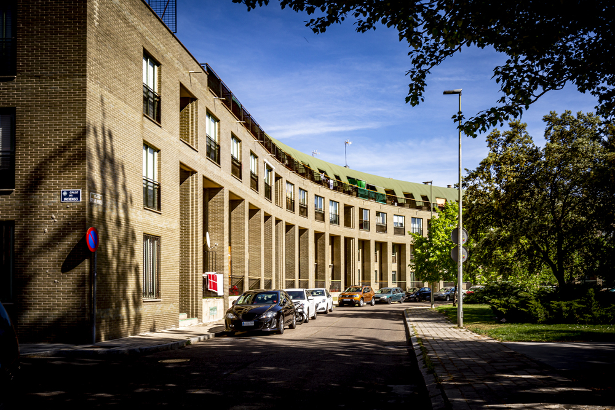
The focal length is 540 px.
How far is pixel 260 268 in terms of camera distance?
32.6 m

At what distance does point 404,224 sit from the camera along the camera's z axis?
6575 cm

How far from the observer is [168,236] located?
19422 millimetres

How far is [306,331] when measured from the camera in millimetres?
18891

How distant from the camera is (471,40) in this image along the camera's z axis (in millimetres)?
9133

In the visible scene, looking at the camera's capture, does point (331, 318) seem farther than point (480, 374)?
Yes

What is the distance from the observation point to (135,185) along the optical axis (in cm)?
1702

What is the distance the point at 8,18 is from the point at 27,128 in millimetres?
3205

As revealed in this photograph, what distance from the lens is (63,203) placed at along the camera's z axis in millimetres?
14102

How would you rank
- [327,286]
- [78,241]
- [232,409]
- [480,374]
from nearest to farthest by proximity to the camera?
[232,409] < [480,374] < [78,241] < [327,286]

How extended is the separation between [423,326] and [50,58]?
47.6 ft

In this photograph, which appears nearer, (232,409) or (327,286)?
(232,409)

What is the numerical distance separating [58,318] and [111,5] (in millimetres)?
8864

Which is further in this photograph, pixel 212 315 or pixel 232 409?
pixel 212 315

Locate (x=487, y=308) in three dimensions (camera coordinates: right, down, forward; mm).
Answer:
(10581, 6078, 31953)

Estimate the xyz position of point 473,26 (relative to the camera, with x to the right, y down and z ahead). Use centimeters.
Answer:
(272, -293, 888)

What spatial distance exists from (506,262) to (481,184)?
148 inches

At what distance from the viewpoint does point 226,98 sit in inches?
1043

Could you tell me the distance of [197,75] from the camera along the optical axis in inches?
908

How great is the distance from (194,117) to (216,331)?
30.1ft

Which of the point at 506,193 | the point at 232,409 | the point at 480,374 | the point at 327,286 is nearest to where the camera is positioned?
the point at 232,409

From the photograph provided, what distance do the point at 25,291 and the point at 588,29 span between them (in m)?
13.7

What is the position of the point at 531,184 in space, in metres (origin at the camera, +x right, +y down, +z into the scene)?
(9.64, -0.90, 23.42)
